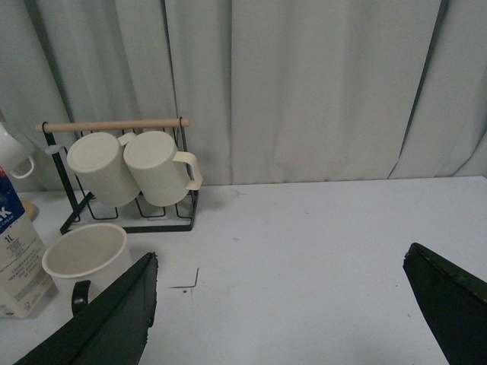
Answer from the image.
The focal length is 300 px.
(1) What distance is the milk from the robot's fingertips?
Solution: 386 millimetres.
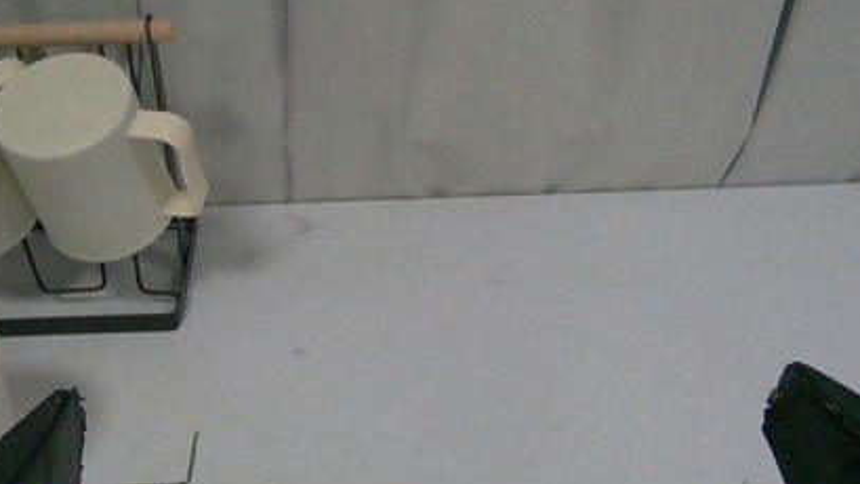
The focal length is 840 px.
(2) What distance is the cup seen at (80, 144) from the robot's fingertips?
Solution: 348 millimetres.
